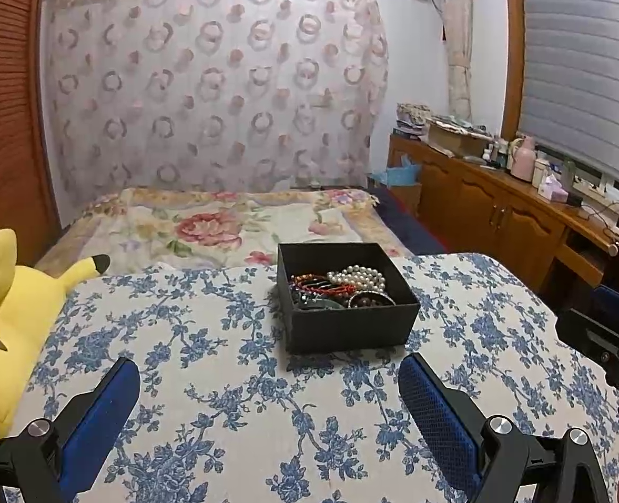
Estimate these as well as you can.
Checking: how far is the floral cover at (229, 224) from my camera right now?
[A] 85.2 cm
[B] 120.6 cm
B
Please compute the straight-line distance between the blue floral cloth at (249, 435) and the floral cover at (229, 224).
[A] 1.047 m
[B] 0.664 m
A
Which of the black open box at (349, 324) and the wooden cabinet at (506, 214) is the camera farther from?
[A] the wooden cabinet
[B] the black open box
A
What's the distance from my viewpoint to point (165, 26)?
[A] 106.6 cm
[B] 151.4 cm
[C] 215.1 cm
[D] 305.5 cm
B
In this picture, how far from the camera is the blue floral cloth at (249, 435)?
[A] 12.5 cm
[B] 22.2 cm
B
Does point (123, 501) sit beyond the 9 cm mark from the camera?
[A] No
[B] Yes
B
